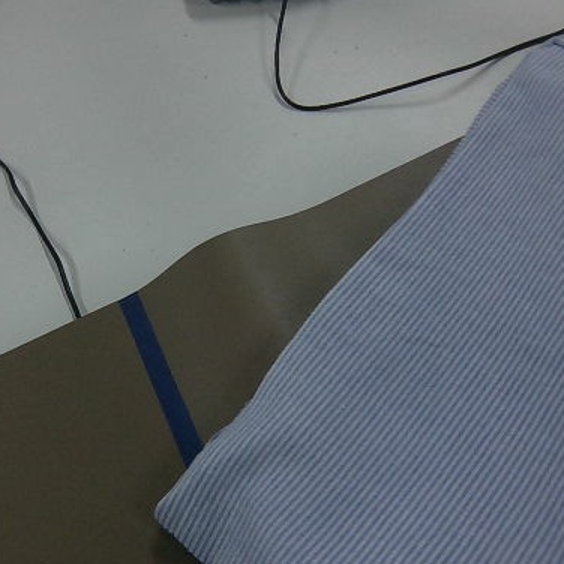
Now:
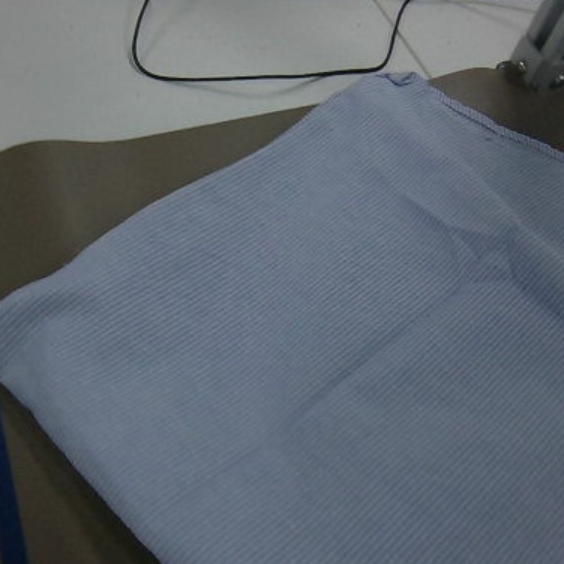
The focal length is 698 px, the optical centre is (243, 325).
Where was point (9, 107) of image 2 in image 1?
[164, 183]
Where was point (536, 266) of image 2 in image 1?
out of view
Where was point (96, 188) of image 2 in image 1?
[299, 275]
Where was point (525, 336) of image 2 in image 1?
out of view
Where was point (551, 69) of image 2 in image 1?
out of view
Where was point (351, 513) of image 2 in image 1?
out of view
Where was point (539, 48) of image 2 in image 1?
out of view
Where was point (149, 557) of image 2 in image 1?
out of view
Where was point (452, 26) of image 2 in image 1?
out of view
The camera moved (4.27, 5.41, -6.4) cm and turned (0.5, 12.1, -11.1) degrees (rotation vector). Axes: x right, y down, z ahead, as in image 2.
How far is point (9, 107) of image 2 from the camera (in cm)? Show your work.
In image 1: (164, 183)
Lens distortion: small
Without the rotation = (164, 183) rotated by (-0.5, -12.1, 11.1) degrees = (40, 156)
Parallax in y = 156 - 107 = 49 px
Pixels from centre = 156 - 325 = -169 px
Depth = (focal length * move down - pixels from centre * move ahead) / parallax = (698 * 5.41 - (-169) * (-6.4)) / 49 = (3776.18 - 1081.6) / 49 = 2694.58 / 49 = 55.0 cm
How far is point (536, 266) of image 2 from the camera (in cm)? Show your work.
In image 1: out of view, so can't triangulate
Estimated depth ~ 38.6 cm
